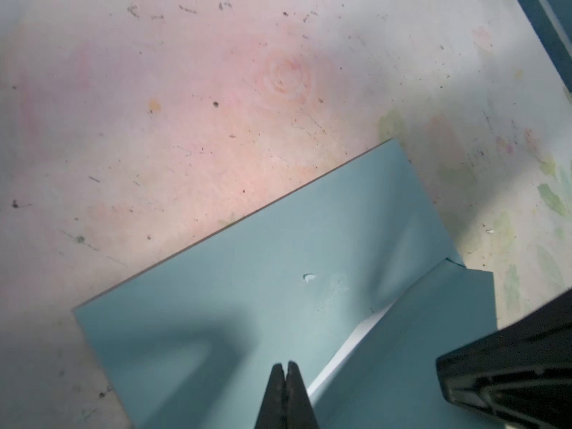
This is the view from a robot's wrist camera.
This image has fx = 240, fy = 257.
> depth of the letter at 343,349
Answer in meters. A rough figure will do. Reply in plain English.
Judging by eye, the letter at 343,349 is 0.13 m from the camera.
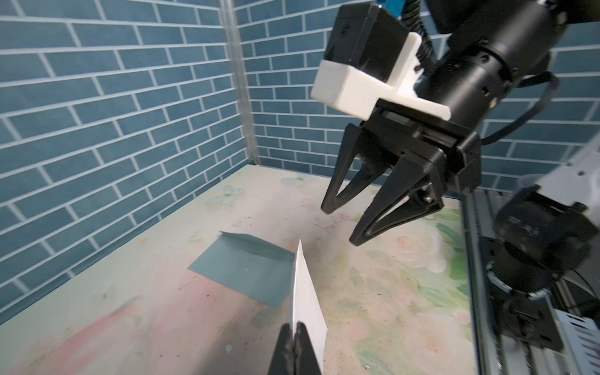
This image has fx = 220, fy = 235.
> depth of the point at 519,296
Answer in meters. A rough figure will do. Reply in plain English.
Judging by eye, the point at 519,296 is 0.34 m from the camera.
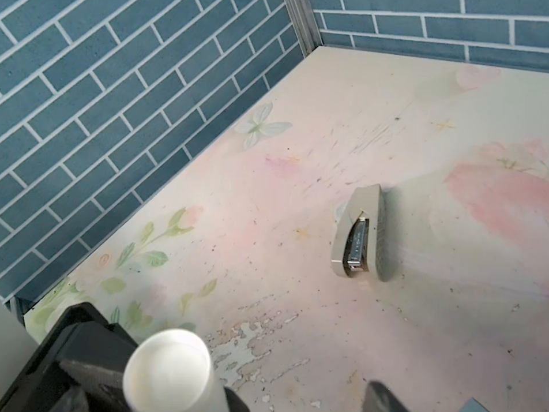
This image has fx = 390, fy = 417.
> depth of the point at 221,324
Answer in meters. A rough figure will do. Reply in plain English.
Judging by eye, the point at 221,324 is 0.45 m from the camera.
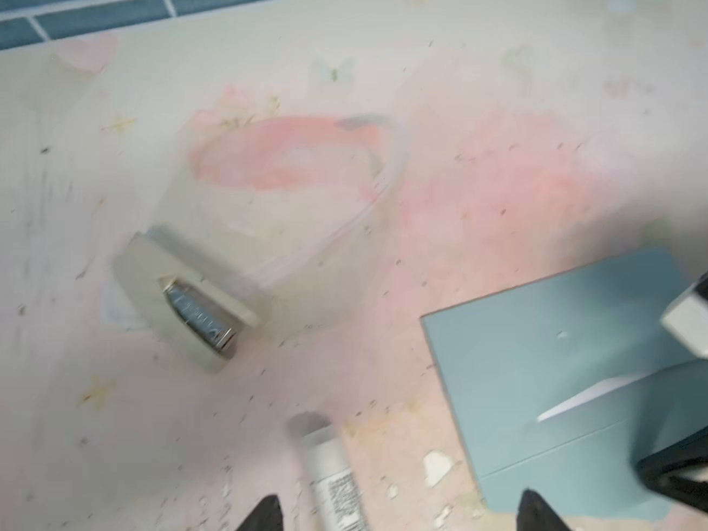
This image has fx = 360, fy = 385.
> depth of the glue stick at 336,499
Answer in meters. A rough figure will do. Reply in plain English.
Judging by eye, the glue stick at 336,499 is 0.20 m from the camera.
